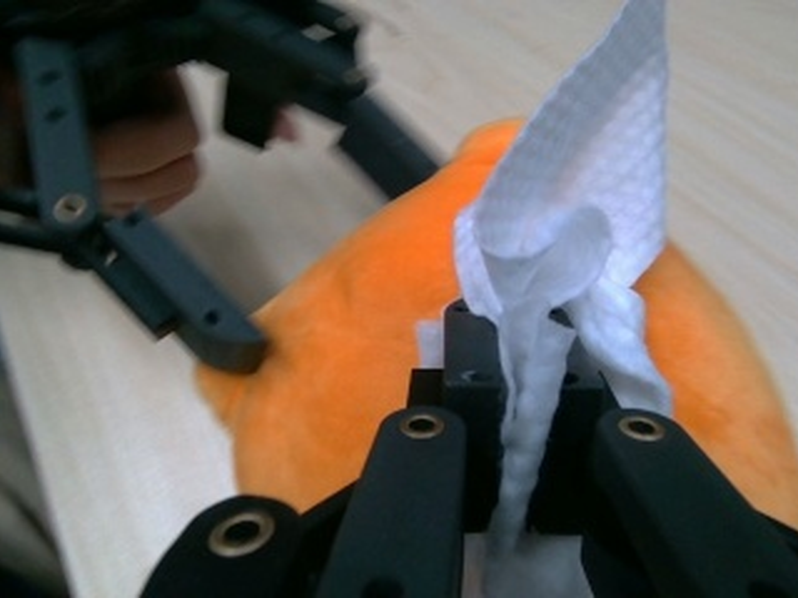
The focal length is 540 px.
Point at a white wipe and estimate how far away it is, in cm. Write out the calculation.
Pixel: (557, 232)
Opposite edges: (468, 300), (640, 298)
Apparent span = √((640 − 468)² + (300 − 298)²) = 172 px
Actual span ≈ 3.3 cm
Distance = focal length × actual span ÷ apparent span = 540 × 3.3 ÷ 172 = 10.4 cm
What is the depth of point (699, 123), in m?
0.30
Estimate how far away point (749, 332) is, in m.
0.22
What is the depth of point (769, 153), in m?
0.28
